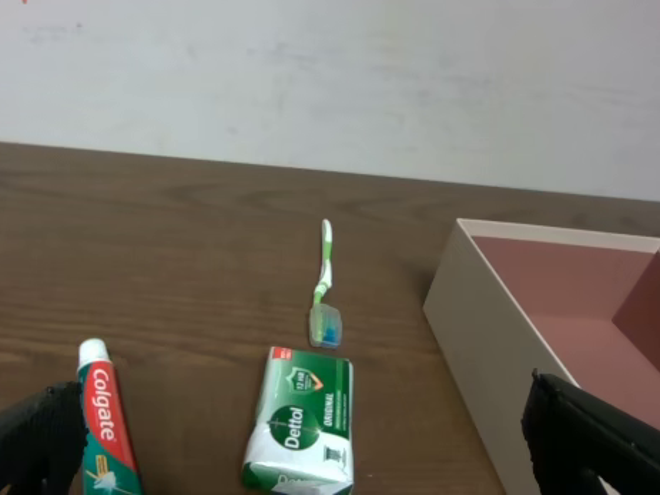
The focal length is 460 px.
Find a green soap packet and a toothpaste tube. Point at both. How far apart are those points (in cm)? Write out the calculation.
Green soap packet: at (300, 444), depth ≈ 24.3 cm
Toothpaste tube: at (110, 465), depth ≈ 23.1 cm
Gap across the image ≈ 9.6 cm
Depth gap = 24.3 − 23.1 = 1.2 cm
Distance = √(gap across the image² + depth gap²) = √(9.6² + 1.2²) = 9.7 cm
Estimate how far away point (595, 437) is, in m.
0.074
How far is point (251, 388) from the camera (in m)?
0.306
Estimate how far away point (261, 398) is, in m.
0.267
